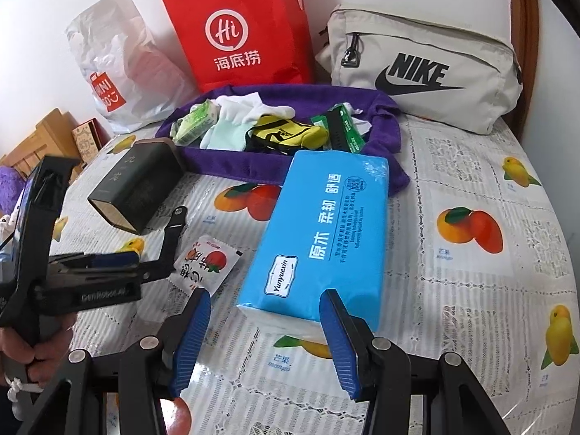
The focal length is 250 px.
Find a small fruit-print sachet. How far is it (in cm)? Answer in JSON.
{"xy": [206, 269], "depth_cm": 24.1}
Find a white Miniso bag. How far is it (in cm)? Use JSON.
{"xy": [124, 69], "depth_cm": 36.1}
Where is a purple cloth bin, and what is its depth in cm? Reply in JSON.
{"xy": [235, 168], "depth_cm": 30.0}
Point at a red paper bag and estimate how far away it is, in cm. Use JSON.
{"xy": [239, 27], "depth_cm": 33.3}
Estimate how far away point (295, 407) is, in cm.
14.8
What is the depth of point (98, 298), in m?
0.139
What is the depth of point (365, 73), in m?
0.321
